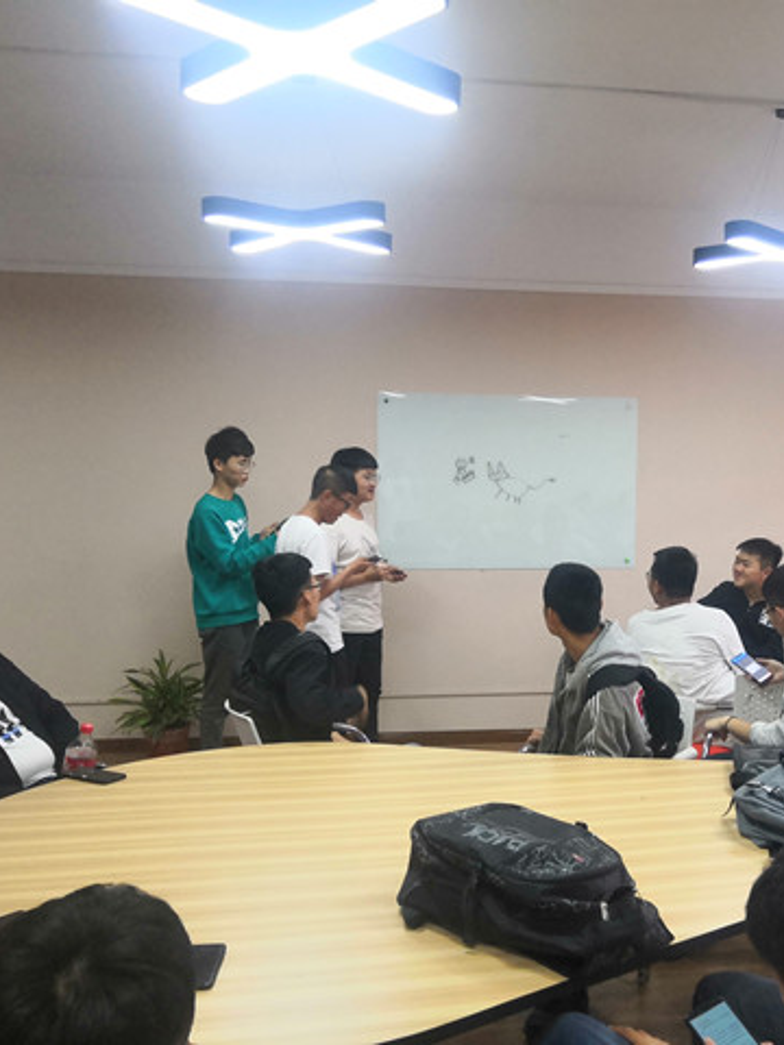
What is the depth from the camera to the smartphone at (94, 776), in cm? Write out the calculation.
Edges: (66, 771), (124, 779)
Real size across the view ≈ 15.4 cm
Size in the image = √((124 - 66)² + (779 - 771)²) = 59 px
Focal length ≈ 1090 px
Distance = focal length × real size / size in the image = 1090 × 15.4 / 59 = 284.5 cm
